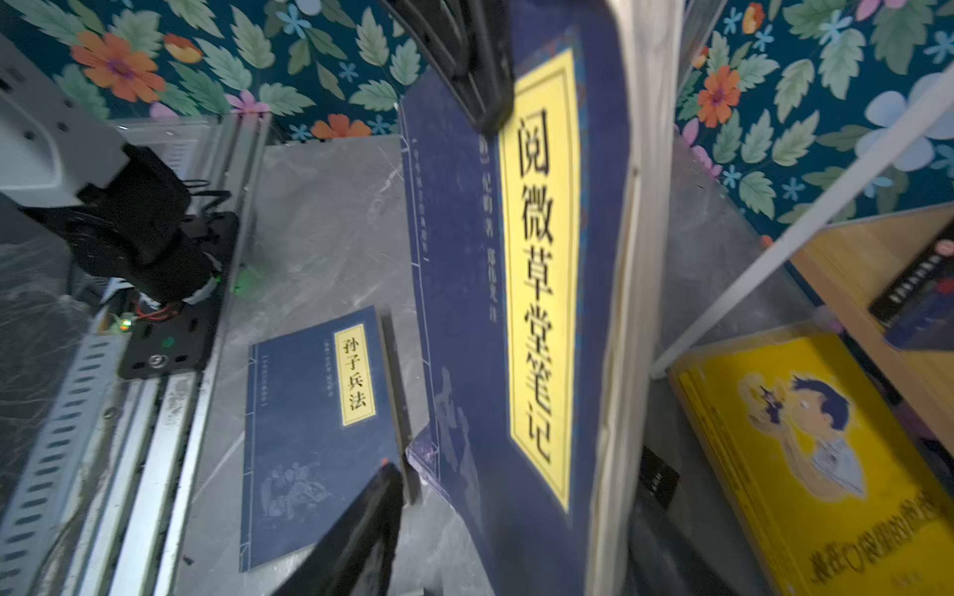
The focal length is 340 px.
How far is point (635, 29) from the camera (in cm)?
5.0
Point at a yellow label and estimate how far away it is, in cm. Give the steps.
Position in the image: (541, 129)
Opposite edges: (537, 67), (545, 481)
Span in pixels = sqrt((545 - 537)^2 + (481 - 67)^2) = 414 px
Physical span: about 9.6 cm
Distance = focal length * physical span / span in pixels = 340 * 9.6 / 414 = 7.9 cm
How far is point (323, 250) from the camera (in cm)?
43.4
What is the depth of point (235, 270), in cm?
40.7
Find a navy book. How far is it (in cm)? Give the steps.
Position in the image: (319, 423)
Opposite edges: (245, 436), (396, 443)
Span in pixels = sqrt((396 - 245)^2 + (443 - 436)^2) = 151 px
Physical span: about 14.0 cm
Distance = focal length * physical span / span in pixels = 340 * 14.0 / 151 = 31.5 cm
